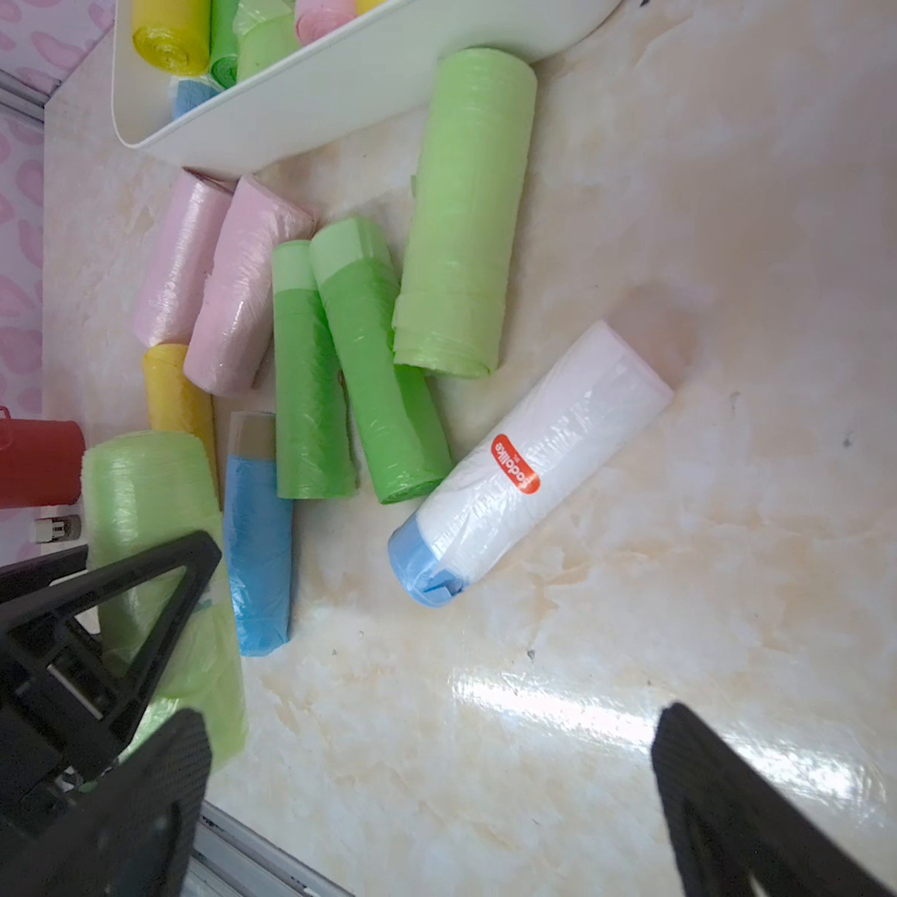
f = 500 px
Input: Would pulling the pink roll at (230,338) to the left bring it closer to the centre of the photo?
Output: no
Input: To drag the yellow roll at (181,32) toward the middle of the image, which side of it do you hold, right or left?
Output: right
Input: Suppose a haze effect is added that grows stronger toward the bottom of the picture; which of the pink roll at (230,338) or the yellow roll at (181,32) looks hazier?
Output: the pink roll
